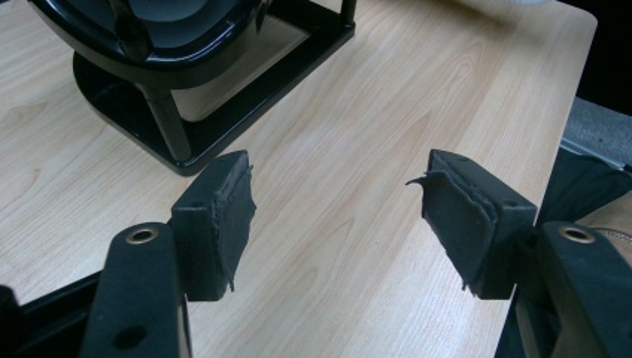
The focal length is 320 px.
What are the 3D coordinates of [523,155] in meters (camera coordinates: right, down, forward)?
(0.195, -0.022, 0.302)

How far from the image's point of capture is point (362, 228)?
25.0 centimetres

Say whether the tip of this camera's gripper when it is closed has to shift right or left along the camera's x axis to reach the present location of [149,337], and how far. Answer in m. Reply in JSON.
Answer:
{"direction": "left", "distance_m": 0.035}

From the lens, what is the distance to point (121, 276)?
0.200 ft

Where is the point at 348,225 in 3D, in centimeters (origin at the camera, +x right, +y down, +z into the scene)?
(2.4, 3.6, 25.0)

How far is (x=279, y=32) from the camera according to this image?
378 millimetres

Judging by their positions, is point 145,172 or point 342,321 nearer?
point 342,321

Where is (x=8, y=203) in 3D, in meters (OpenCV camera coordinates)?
(-0.230, 0.018, 0.240)

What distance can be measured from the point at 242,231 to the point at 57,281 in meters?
0.199

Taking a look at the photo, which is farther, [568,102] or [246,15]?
[568,102]

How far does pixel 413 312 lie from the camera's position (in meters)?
0.219

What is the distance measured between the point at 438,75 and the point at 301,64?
0.152 m

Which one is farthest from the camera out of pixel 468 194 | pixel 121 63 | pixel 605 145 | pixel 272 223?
pixel 605 145

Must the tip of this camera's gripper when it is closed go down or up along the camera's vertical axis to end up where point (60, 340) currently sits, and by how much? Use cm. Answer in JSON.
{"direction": "down", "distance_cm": 2.3}

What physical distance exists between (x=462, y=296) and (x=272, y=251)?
0.139 m

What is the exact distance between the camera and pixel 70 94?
0.301 meters

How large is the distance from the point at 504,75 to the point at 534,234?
360 millimetres

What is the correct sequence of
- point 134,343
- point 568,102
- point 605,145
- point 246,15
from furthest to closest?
point 605,145 > point 568,102 > point 246,15 > point 134,343

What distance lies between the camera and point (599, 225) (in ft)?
1.031

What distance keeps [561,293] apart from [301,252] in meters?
0.189

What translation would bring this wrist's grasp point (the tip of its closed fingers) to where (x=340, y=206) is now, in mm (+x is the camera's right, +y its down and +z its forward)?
(10, 14, 145)

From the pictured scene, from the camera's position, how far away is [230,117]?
0.287 m

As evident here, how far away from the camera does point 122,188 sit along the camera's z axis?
0.254 metres

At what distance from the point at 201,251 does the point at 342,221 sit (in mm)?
182

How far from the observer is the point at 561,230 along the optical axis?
0.069 metres

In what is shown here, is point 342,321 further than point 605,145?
No

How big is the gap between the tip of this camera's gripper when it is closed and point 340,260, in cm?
13.2
